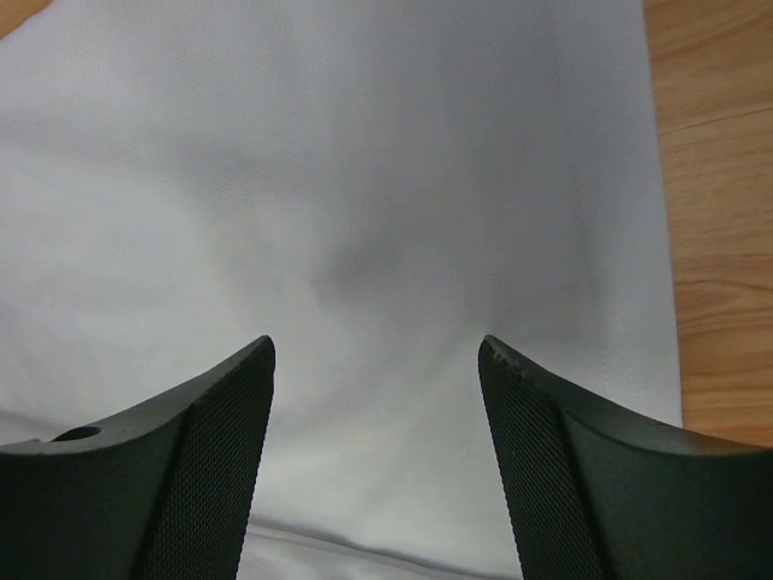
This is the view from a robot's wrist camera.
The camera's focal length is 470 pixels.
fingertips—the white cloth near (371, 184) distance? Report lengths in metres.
Looks like 0.052 metres.
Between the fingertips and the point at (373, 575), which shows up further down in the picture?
In the picture, the point at (373, 575) appears further down.
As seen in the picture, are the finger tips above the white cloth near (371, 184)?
No.
